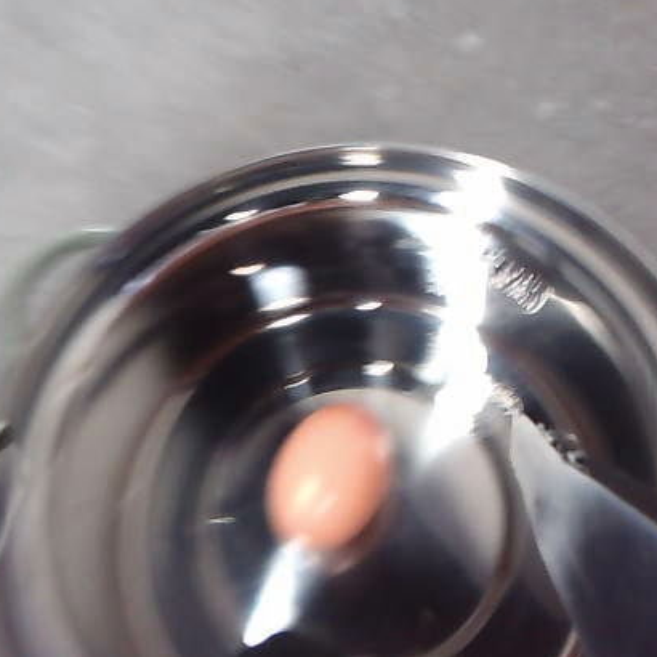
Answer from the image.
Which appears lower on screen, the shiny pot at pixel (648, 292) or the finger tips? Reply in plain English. In the picture, the finger tips appear lower than the shiny pot at pixel (648, 292).
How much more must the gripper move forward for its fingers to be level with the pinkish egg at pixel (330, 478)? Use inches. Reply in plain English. Ignoring sideways offset, the pinkish egg at pixel (330, 478) is ahead of the fingertips along the gripper's axis by 4.4 inches.
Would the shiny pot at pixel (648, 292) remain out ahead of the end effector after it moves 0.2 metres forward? nope
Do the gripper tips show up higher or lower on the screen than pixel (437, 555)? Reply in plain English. The gripper tips are higher in the image.
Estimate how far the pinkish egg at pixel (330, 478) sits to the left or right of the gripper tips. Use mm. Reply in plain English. The lateral move that lines the hand up with the pinkish egg at pixel (330, 478) is 22 millimetres to the right.
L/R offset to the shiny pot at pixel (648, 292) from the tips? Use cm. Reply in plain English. The left/right displacement of the shiny pot at pixel (648, 292) relative to the tool tip is 11.8 centimetres to the right.
